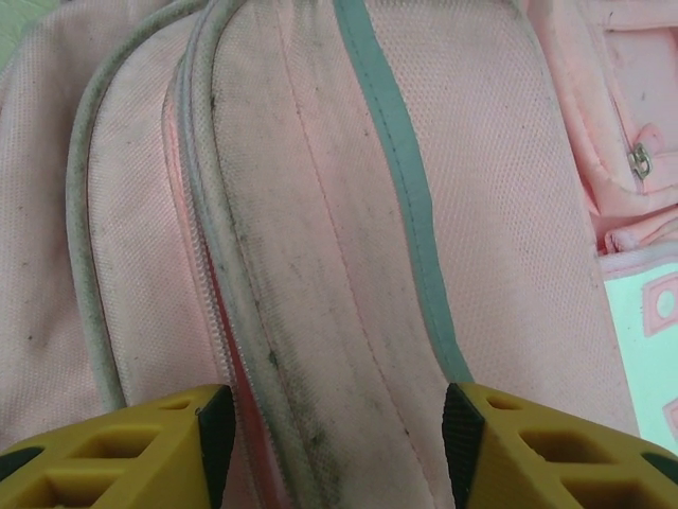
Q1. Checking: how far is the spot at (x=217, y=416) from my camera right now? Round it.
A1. 8 centimetres.

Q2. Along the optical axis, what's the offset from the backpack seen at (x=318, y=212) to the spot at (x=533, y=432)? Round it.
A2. -3 centimetres.

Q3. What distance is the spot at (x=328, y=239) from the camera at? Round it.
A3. 11 centimetres.

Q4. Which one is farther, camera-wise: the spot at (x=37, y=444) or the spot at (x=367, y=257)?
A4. The spot at (x=367, y=257).

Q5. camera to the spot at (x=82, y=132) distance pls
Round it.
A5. 10 centimetres.

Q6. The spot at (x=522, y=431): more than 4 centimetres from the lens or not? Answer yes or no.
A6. Yes.

